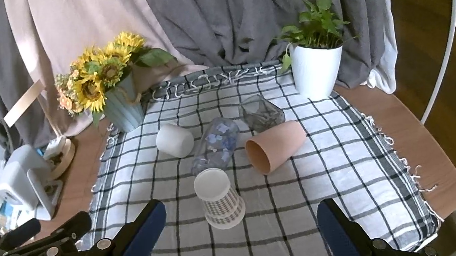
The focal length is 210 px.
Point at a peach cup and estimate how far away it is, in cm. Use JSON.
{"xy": [275, 145], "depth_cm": 35.9}
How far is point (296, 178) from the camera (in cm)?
37.7
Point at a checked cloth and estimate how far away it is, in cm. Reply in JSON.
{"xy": [288, 232], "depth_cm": 30.8}
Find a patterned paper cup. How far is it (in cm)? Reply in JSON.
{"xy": [219, 199], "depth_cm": 27.8}
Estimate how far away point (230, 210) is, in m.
0.305
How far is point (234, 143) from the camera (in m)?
0.412
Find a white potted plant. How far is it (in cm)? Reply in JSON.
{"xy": [316, 68], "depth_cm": 45.9}
